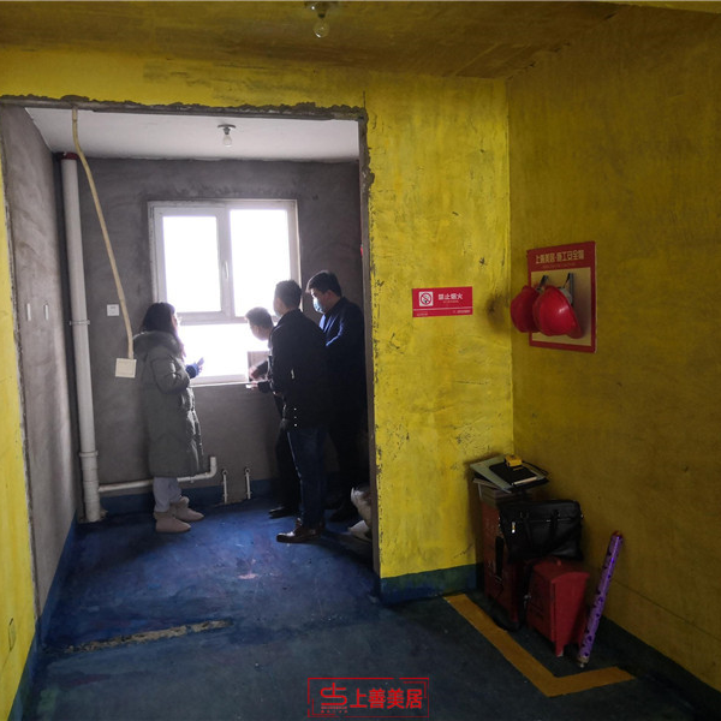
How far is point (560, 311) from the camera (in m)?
3.408
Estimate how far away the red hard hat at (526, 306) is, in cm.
371.1
